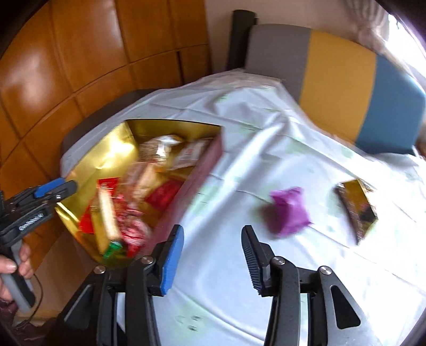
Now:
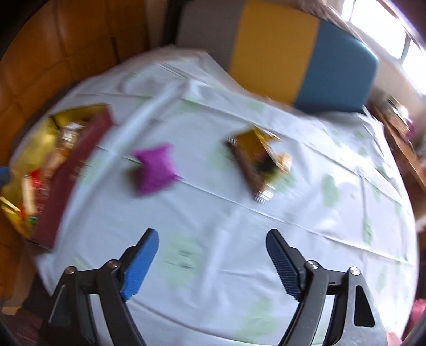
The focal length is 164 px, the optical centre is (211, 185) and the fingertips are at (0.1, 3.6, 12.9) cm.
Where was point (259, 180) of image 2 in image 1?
[362, 228]
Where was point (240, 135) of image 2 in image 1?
[347, 184]
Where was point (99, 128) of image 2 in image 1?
[217, 154]
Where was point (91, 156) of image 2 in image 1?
[205, 183]
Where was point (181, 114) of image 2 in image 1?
[292, 153]
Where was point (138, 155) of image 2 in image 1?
[277, 196]
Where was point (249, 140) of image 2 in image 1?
[354, 190]
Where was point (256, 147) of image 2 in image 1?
[360, 197]
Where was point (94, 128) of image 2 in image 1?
[213, 152]
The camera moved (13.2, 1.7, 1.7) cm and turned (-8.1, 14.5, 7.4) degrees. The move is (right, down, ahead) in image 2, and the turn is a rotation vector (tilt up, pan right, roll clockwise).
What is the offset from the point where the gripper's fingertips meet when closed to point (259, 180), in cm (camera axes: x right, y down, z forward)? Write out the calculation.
Same point in image 1: (362, 228)
Lens distortion: too large to triangulate
Estimated depth ≈ 22.1 cm
Right of the camera = (x - centre x) × depth / focal length = (259 - 211) × 22.1 / 164 = 6.5 cm
Down from the camera = (y - centre y) × depth / focal length = (180 - 185) × 22.1 / 164 = -0.7 cm
From the fingertips = (right, down, depth) - fingertips = (6.5, -0.7, 22.1) - (0.1, 3.6, 12.9) = (6.4, -4.3, 9.2) cm
Between the fingers? no
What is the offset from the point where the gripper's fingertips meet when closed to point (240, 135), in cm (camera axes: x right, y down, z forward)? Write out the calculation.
Same point in image 1: (347, 184)
Lens distortion: too large to triangulate
Estimated depth ≈ 25.3 cm
Right of the camera ≈ 4.6 cm
Down from the camera ≈ -8.1 cm
From the fingertips = (right, down, depth) - fingertips = (4.6, -8.1, 25.3) - (0.1, 3.6, 12.9) = (4.5, -11.7, 12.4) cm
Between the fingers? no
